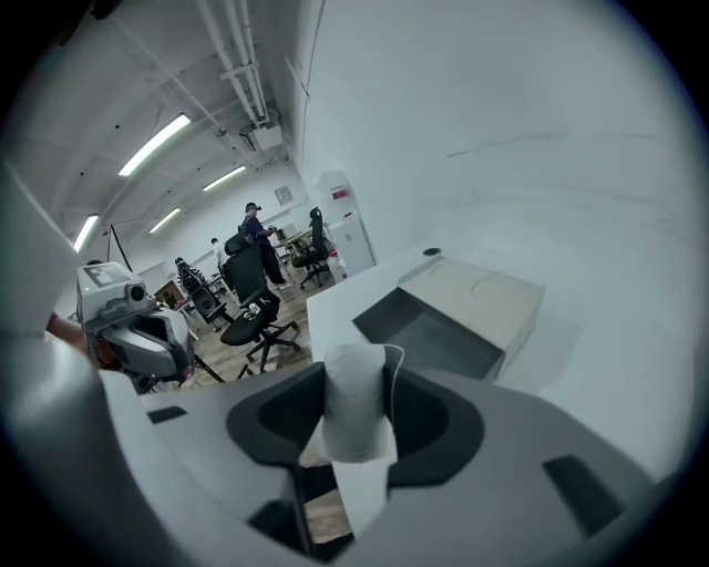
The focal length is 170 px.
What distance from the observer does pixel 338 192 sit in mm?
1336

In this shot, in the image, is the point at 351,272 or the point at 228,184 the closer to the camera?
the point at 351,272

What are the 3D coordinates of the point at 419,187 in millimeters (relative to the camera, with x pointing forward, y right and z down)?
(604, 266, -390)

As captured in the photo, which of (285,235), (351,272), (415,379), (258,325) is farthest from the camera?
(285,235)

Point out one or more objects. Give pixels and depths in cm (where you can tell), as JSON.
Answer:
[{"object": "white wall", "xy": [532, 134]}, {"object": "box", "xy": [459, 317], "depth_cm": 22.2}]

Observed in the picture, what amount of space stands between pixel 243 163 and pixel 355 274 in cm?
453.8

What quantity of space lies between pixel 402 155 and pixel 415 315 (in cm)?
65.0

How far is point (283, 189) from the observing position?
4.425 metres

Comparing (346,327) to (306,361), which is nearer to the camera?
(346,327)

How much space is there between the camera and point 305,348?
1.459m

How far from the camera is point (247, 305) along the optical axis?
3.861ft

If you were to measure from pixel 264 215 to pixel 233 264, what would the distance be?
381.4 cm

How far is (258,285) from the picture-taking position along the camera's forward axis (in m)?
1.375

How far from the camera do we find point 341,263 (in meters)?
1.636

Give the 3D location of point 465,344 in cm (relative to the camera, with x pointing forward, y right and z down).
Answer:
(23.6, 18.4, 10.2)

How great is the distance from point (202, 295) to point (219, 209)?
3.777 metres

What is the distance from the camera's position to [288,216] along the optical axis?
4744mm

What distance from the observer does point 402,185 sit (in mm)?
697
